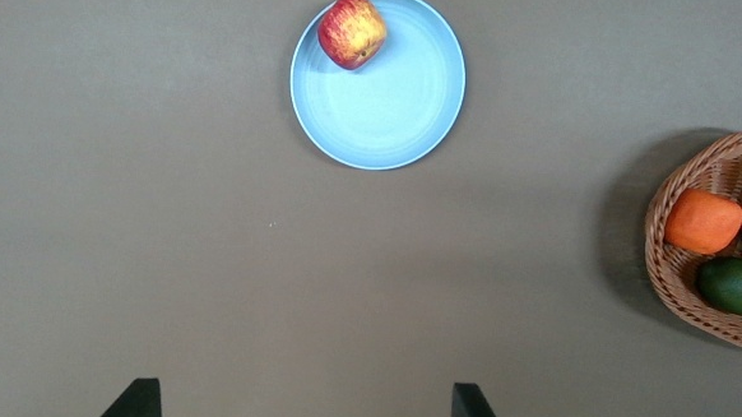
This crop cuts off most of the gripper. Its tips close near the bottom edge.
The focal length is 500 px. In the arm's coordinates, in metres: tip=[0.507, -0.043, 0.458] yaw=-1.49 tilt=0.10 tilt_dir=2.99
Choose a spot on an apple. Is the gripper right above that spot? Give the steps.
Apple: at (352, 31)
Where the gripper would land: (338, 206)
Gap right in the image ~ 0.019 m
Gap up in the image ~ 0.193 m
Image right, in the arm's axes = (cos(yaw), sin(yaw)) = (cos(-1.49), sin(-1.49)) = (0.081, -0.997)
Image up, in the arm's axes = (-sin(yaw), cos(yaw)) = (0.997, 0.081)
Move = gap right * image right + gap up * image up = 0.019 * (0.081, -0.997) + 0.193 * (0.997, 0.081) = (0.194, -0.003) m
New position = tip + move = (0.507, -0.043) + (0.194, -0.003) = (0.701, -0.046) m
Distance to move = sqrt(0.194**2 + (-0.003)**2) = 0.194 m
Lined up (within 0.02 m)? 0.194 >= 0.02, so no
